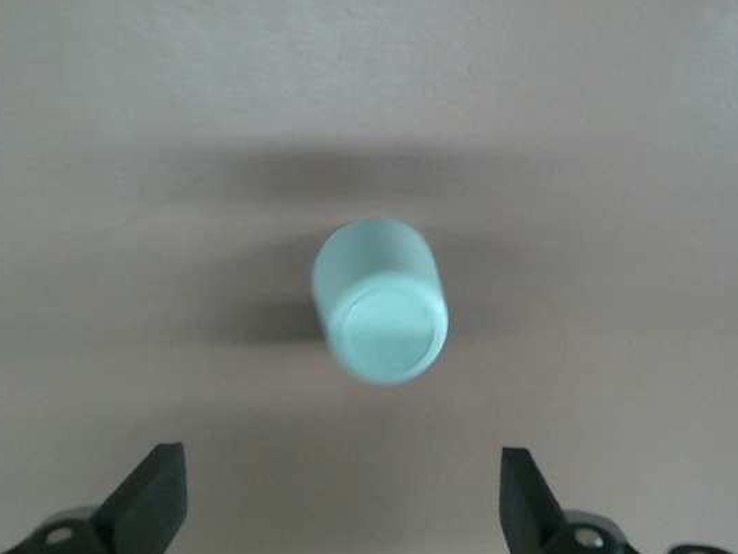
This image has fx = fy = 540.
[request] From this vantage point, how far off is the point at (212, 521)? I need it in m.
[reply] 0.373 m
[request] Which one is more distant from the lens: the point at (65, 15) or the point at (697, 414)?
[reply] the point at (697, 414)
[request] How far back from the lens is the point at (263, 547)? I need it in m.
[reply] 0.383 m
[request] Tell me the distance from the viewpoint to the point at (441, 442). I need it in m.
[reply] 0.370 m
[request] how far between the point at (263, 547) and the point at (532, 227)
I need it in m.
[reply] 0.288 m
